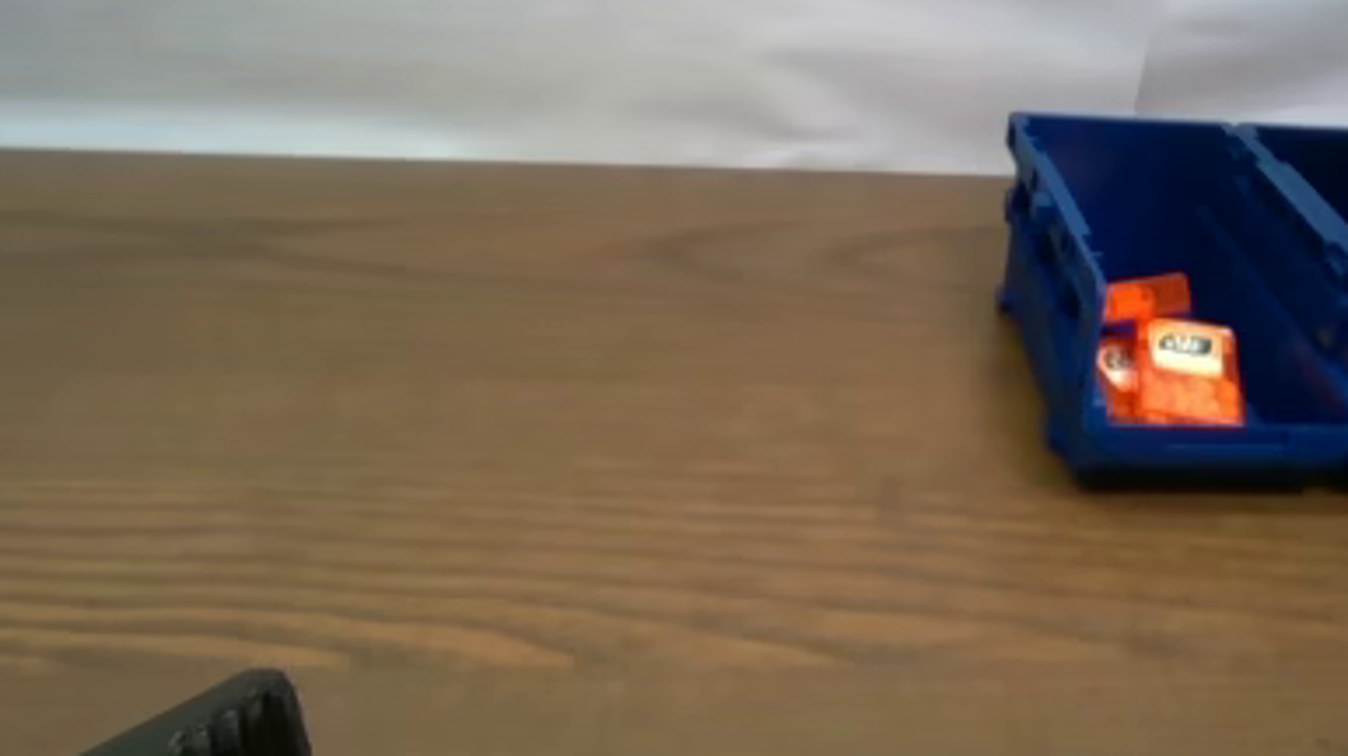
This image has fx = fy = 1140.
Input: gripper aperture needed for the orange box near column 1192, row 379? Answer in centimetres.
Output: approx. 3.5 cm
